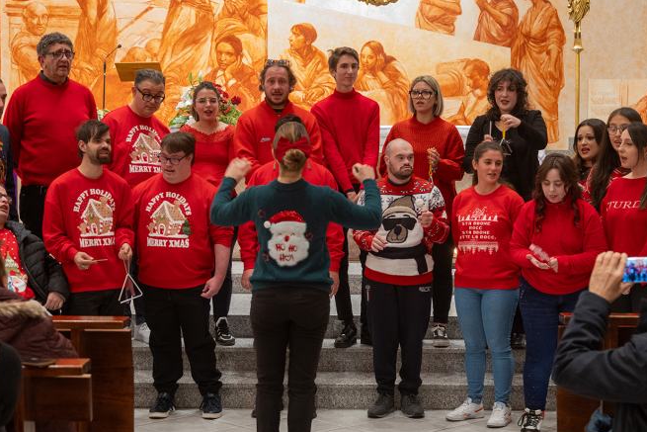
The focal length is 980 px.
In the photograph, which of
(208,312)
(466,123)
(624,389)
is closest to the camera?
(624,389)

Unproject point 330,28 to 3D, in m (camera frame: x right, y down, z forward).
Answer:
(0.09, -2.50, 13.09)

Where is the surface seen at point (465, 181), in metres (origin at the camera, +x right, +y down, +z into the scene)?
(1.34, -0.33, 9.25)

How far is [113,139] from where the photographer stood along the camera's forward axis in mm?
5916

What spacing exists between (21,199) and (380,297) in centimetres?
223

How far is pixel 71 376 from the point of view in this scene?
10.5 ft

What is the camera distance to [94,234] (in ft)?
17.4

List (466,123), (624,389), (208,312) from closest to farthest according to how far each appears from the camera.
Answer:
(624,389) → (208,312) → (466,123)

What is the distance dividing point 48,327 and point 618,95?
11.5 metres

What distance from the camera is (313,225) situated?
14.2ft

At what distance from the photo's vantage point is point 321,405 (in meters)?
5.90

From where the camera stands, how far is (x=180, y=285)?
552 centimetres

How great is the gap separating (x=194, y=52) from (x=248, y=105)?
1.05m

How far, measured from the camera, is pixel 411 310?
18.3 ft

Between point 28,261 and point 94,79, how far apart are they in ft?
27.6

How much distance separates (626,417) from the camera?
2.81 m

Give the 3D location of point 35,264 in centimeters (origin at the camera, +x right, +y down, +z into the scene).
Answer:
(-148, 25, 505)

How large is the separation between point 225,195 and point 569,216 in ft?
6.34

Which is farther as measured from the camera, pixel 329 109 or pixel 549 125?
pixel 549 125

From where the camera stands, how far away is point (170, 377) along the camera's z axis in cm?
572

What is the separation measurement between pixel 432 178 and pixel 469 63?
24.8 ft

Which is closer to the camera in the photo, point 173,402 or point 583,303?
point 583,303
